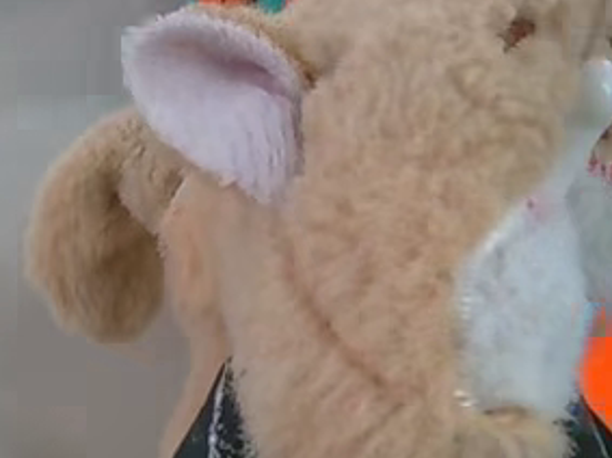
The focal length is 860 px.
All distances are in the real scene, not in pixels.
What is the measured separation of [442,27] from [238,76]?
0.71 inches

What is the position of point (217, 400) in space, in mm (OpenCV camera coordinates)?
(-8, 15, 74)

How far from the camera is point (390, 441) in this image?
0.196 feet

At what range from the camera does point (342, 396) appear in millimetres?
62

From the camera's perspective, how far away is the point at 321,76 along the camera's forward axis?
77 mm

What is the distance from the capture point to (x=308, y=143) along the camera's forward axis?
0.073 meters

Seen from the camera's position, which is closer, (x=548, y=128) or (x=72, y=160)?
(x=548, y=128)

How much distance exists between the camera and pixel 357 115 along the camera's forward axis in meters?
0.072

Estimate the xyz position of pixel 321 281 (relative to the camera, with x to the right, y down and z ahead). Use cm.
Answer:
(0.1, 0.4, 6.7)

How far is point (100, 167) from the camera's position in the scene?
121 millimetres

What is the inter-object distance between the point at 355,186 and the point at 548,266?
17 millimetres

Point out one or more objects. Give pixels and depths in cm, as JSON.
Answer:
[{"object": "beige plush toy", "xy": [422, 325], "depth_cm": 6.3}]

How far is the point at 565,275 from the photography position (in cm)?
7.1

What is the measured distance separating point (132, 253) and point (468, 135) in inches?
2.75

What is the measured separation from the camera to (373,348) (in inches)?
2.48

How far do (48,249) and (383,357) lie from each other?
0.078 m

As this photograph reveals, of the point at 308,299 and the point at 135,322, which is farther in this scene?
the point at 135,322

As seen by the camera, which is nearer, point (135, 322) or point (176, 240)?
point (176, 240)
